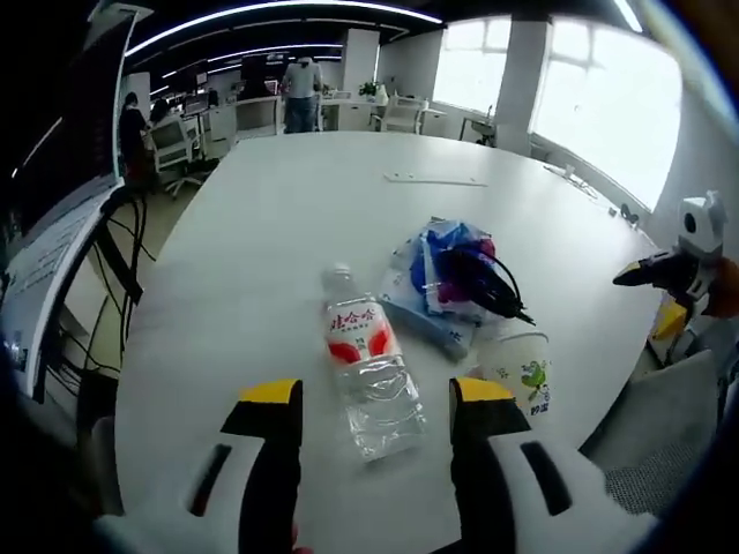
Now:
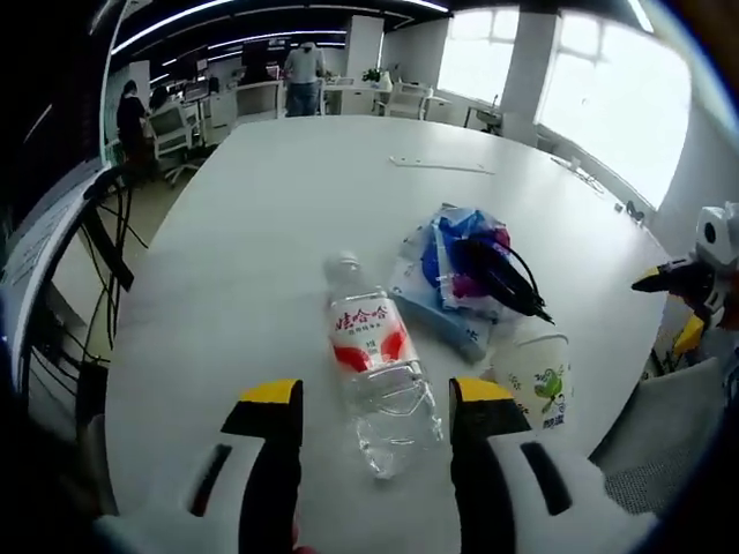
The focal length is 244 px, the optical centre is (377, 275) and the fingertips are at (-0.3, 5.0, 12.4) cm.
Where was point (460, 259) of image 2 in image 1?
[444, 268]
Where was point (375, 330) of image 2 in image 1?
[363, 329]
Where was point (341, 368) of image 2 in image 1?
[334, 362]
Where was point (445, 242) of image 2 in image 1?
[431, 254]
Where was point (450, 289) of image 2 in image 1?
[436, 295]
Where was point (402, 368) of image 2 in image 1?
[387, 362]
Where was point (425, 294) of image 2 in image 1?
[412, 301]
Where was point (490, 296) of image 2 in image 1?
[471, 301]
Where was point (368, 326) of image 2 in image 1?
[358, 325]
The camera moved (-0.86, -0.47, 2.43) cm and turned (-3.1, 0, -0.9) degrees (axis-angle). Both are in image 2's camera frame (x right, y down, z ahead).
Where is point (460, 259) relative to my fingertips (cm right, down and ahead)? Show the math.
Match in image 1: (444, 268)
Lens distortion: small
Without the rotation = (444, 268) rotated by (3.1, 0, 0.9) degrees = (444, 256)
Shift in x = 444 - 460 = -16 px
Pixels from centre = 444 - 377 = 67 px
Depth = (focal length · move right - pixels from centre · move ahead) / shift = (244 · (-0.86) - 67 · 2.43) / (-16) = (-209.84 - 162.81) / (-16) = -372.65 / (-16) = 23.3 cm
Right of the camera ≈ 8.3 cm
Down from the camera ≈ -1.6 cm
Offset = (right, down, depth) - fingertips = (8.3, -1.6, 23.3) - (-0.3, 5.0, 12.4) = (8.6, -6.6, 10.9) cm
Would the fingertips close on that exact spot? no
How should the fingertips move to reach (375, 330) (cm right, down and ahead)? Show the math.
Match in image 1: (363, 329)
Lens distortion: small
Without the rotation = (363, 329) rotated by (3.1, 0, 0.9) degrees = (362, 315)
Shift in y = 315 - 330 = -15 px
Pixels from centre = 315 - 275 = 40 px
Depth = (focal length · move down - pixels from centre · move ahead) / shift = (244 · (-0.47) - 40 · 2.43) / (-15) = (-114.68 - 97.2) / (-15) = -211.88 / (-15) = 14.1 cm
Right of the camera = (x - centre x) · depth / focal length = (375 - 377) · 14.1 / 244 = -0.1 cm
Down from the camera = (y - centre y) · depth / focal length = (330 - 275) · 14.1 / 244 = 3.2 cm
Offset = (right, down, depth) - fingertips = (-0.1, 3.2, 14.1) - (-0.3, 5.0, 12.4) = (0.2, -1.8, 1.7) cm
Would the fingertips close on that exact spot? no
